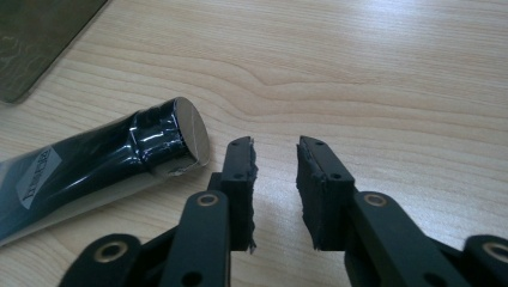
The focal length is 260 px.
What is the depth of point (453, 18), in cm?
17.2
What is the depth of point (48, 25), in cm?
20.7
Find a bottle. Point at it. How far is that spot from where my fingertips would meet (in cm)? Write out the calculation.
Where the fingertips would meet: at (274, 158), depth ≈ 11.2 cm
Bottle: at (66, 178), depth ≈ 13.0 cm
Forward = object depth − fingertip depth = 13.0 − 11.2 = 1.8 cm
Right of the fingertips ≈ -10.3 cm
Down from the fingertips ≈ 1.1 cm
Distance = √(forward² + right² + down²) = √(1.8² + (-10.3)² + 1.1²) = 10.5 cm
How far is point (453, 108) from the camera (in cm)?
14.3
